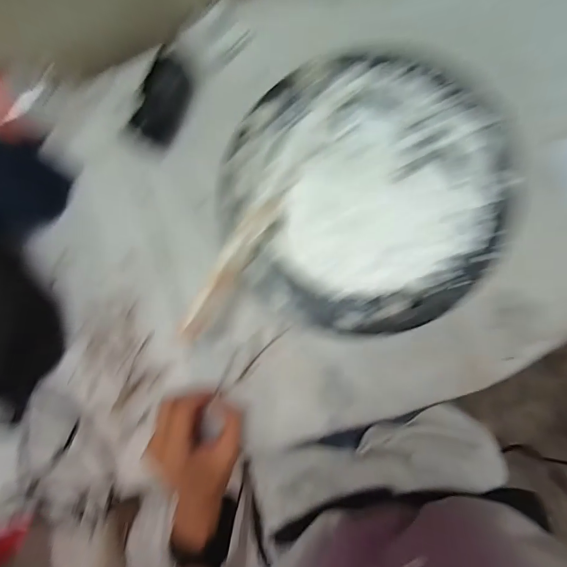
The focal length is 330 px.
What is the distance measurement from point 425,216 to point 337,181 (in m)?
0.09

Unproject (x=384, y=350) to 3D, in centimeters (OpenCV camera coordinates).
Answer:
(10.8, 7.2, 35.7)

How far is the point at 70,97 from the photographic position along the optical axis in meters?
0.40

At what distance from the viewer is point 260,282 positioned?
1.116ft

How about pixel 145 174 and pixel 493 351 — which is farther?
pixel 145 174

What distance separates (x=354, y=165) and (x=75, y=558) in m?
0.96

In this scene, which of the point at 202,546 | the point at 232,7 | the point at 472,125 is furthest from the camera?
the point at 232,7

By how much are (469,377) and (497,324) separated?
6.1cm

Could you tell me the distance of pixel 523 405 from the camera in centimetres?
99.2

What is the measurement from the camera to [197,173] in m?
0.40

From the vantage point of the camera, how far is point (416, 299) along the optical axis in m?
0.31

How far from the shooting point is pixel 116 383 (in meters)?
0.41

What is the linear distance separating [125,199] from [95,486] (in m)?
0.36

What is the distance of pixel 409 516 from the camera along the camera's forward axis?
322mm

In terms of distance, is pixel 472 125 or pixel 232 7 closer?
pixel 472 125

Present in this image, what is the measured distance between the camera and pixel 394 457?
416 millimetres

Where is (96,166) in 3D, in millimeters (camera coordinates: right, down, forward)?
(-229, -144, 407)

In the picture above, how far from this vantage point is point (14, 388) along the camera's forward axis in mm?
441

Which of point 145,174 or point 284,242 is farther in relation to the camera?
point 145,174

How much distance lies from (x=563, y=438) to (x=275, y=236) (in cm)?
117.7

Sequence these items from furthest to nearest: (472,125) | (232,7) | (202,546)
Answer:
(232,7) > (202,546) > (472,125)

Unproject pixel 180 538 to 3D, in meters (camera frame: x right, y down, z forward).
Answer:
(-0.108, 0.267, 0.347)

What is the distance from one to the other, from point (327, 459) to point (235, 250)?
0.30m
